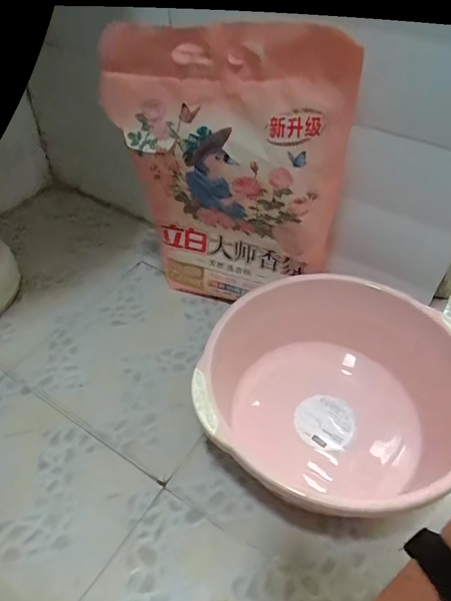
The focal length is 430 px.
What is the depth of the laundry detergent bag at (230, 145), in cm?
57.3
